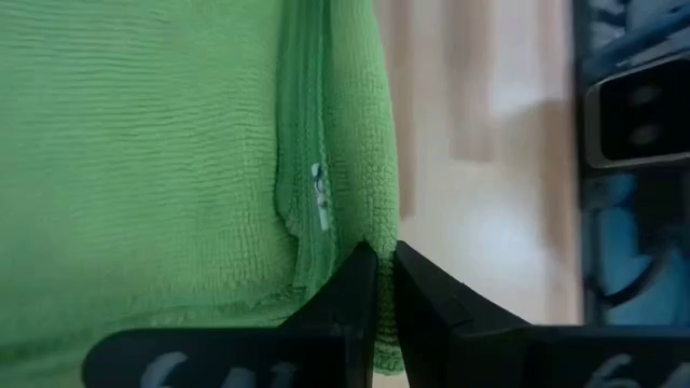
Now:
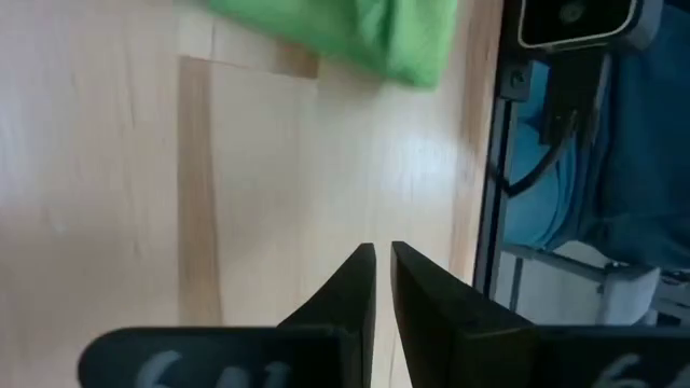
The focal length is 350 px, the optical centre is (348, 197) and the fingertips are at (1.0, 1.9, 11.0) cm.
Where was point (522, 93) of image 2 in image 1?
[604, 200]
